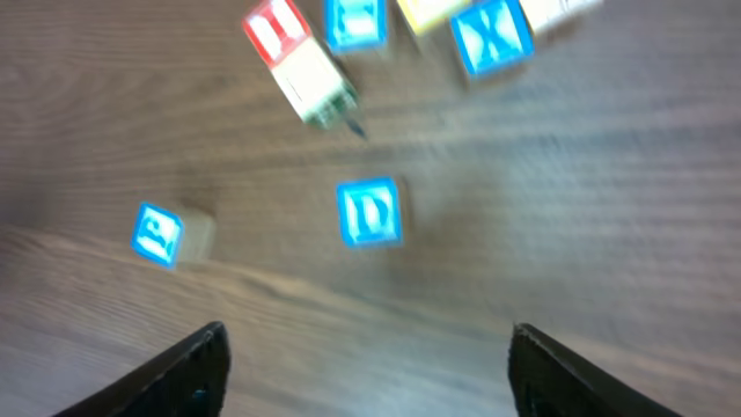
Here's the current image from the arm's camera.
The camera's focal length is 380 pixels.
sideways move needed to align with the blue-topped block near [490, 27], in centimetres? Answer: right by 5.4
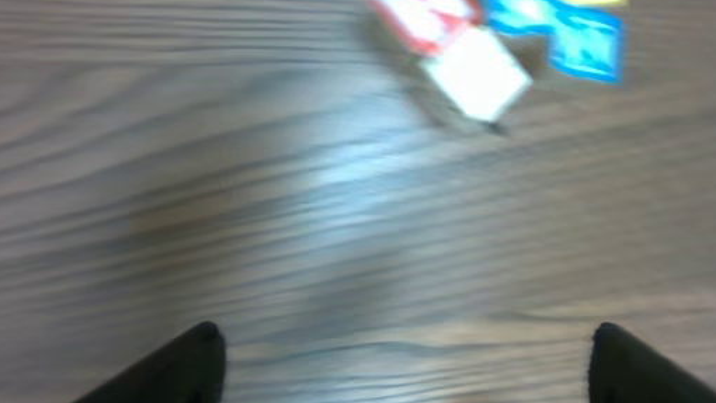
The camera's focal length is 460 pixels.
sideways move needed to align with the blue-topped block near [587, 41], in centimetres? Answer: right by 8.2
